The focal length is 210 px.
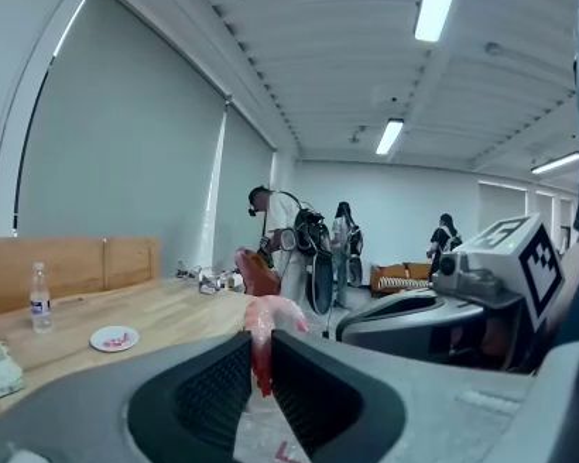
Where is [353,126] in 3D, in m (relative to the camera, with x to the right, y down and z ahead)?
(1.130, -1.796, 3.407)

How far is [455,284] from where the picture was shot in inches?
6.48

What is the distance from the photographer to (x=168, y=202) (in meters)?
1.589

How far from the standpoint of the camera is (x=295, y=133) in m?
3.971

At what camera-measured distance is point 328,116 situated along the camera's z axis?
3.200 m

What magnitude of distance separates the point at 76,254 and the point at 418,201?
5253 mm

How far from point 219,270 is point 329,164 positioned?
3.503 metres

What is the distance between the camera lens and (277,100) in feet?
9.360

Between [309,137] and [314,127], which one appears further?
[309,137]

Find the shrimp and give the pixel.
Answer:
(266,329)

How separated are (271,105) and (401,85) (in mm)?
1783

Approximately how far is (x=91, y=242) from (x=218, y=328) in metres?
0.760

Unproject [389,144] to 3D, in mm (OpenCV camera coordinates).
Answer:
(1592, -1358, 3119)

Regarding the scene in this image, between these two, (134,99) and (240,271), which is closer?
(134,99)

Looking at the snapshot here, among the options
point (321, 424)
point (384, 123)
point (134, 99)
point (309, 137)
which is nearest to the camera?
point (321, 424)

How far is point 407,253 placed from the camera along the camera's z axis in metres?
4.308

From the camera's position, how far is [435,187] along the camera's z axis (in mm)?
4206

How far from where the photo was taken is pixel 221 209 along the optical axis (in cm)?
243.1
